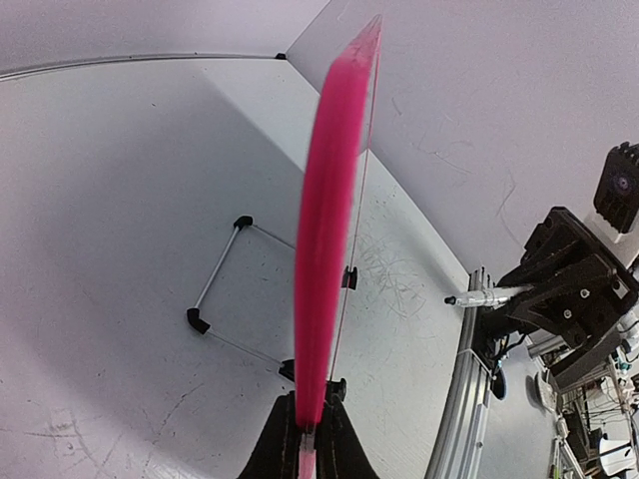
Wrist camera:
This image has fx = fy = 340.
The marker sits 13.2 centimetres from the gripper's fingertips.
